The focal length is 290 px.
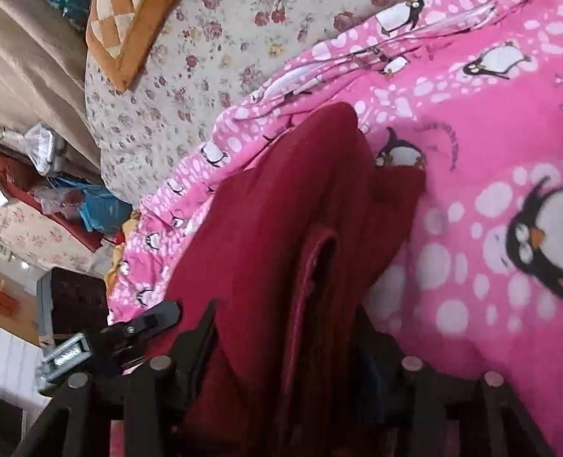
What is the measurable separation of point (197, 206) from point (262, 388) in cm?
52.9

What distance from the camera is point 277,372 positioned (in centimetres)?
8.8

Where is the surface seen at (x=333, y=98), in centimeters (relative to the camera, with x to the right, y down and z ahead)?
(5.4, -13.6, 27.7)

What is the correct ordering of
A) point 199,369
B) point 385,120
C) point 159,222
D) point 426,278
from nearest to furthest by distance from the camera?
1. point 199,369
2. point 426,278
3. point 385,120
4. point 159,222

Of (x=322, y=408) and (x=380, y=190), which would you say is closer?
(x=322, y=408)

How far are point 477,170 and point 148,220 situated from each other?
0.729 meters

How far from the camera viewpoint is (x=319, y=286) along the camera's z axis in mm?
99

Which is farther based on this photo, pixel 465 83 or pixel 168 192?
pixel 168 192

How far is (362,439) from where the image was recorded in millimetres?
81

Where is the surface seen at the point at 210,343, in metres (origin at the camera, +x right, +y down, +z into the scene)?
(-0.025, 0.040, 0.093)

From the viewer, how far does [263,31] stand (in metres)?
0.296

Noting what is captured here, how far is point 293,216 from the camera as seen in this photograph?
103 mm

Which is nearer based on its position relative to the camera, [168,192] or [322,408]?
[322,408]

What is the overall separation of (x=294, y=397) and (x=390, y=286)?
0.065 metres

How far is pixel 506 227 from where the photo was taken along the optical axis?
0.085m

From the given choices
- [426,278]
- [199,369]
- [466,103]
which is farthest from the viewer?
[466,103]

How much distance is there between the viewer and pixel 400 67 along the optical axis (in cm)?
20.8

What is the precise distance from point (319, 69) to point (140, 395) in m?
0.294

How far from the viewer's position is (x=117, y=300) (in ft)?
1.959

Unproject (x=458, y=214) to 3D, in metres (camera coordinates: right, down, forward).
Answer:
(0.077, -0.006, 0.108)

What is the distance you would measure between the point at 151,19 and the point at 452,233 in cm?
51.3

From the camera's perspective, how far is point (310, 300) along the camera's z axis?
98 millimetres

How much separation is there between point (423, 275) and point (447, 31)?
21.1cm
